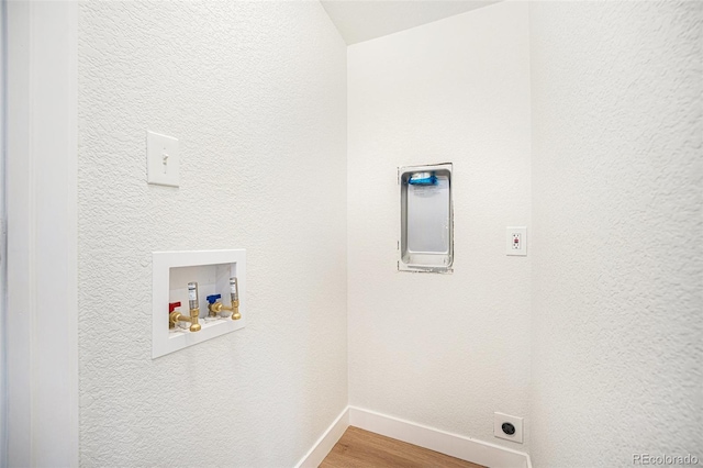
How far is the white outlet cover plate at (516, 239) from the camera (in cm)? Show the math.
Endpoints: (516, 226), (516, 256)
Actual span ≈ 14.1 cm
Apparent span = 256 − 226 = 30 px
Focal length ≈ 290 px
Distance = focal length × actual span ÷ apparent span = 290 × 14.1 ÷ 30 = 136.3 cm
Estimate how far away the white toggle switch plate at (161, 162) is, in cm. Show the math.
Endpoints: (163, 134), (162, 185)
Actual span ≈ 12.8 cm
Apparent span = √((163 − 162)² + (185 − 134)²) = 51 px
Distance = focal length × actual span ÷ apparent span = 290 × 12.8 ÷ 51 = 72.8 cm
